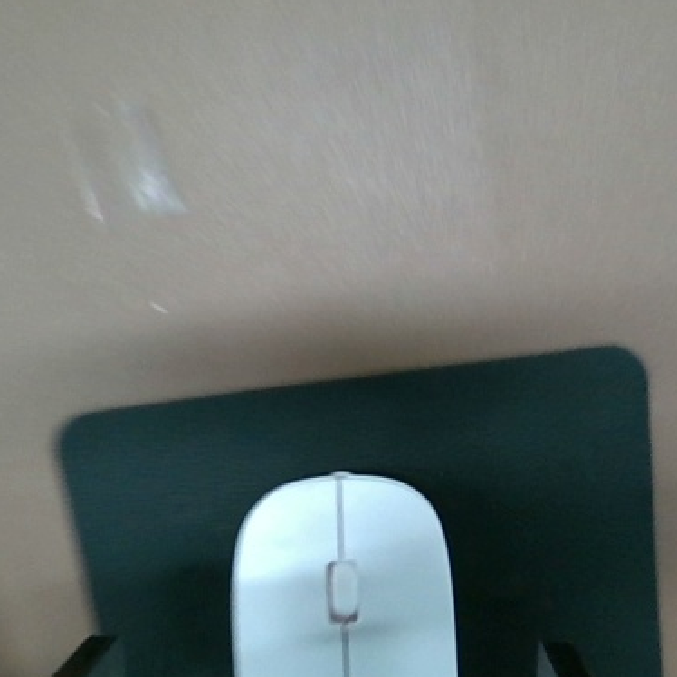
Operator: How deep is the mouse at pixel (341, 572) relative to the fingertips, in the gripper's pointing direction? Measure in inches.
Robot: approximately 0.8 inches
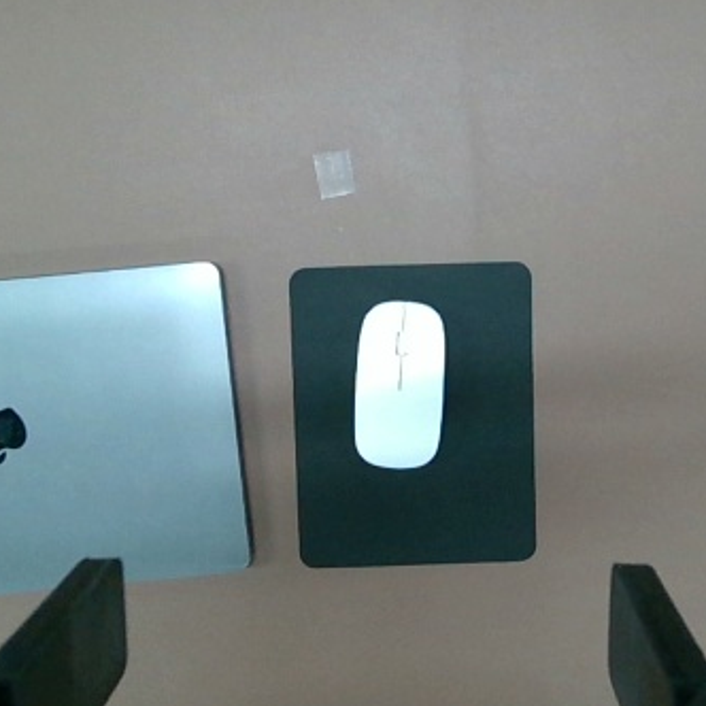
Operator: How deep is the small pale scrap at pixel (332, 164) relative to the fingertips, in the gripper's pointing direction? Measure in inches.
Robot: approximately 15.7 inches
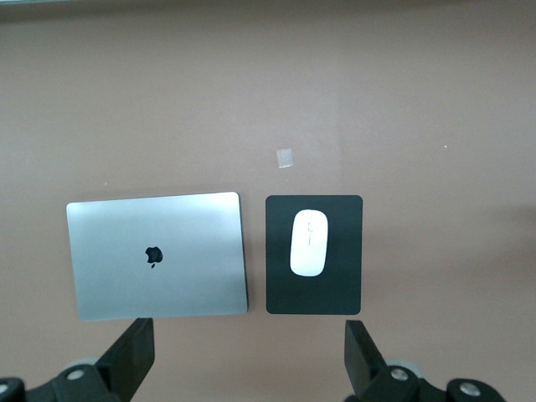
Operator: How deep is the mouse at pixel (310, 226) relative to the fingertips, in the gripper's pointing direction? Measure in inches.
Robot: approximately 14.5 inches
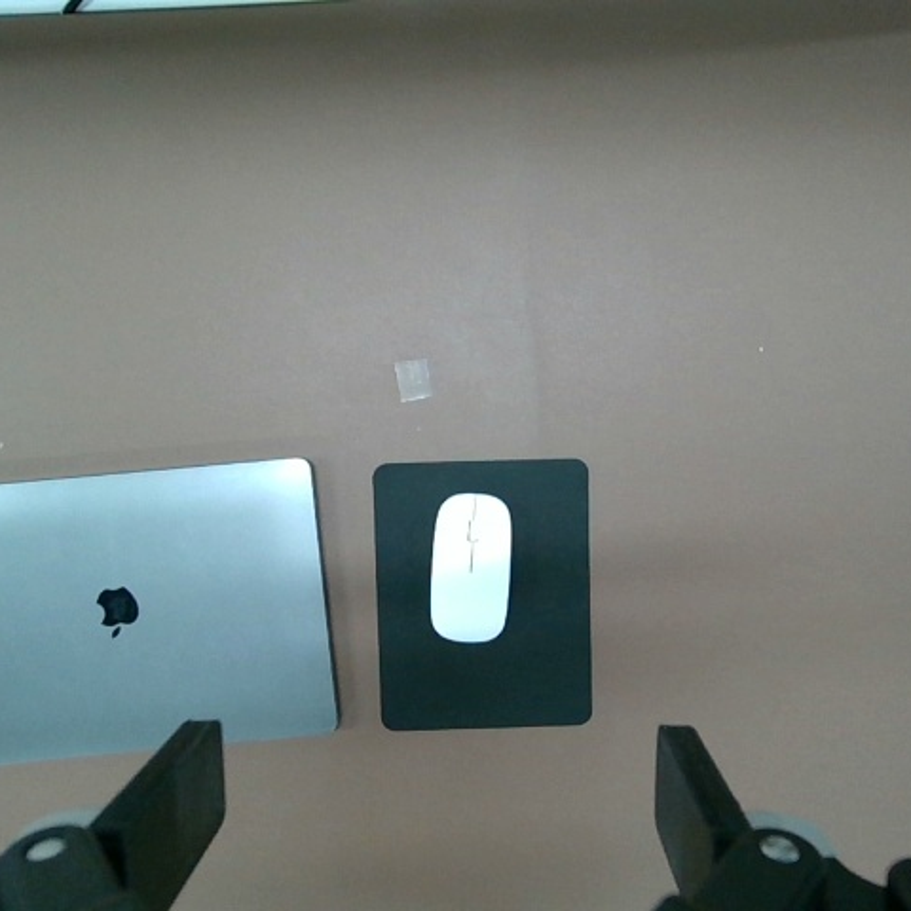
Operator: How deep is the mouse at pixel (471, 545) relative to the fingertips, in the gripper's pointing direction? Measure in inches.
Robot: approximately 14.8 inches
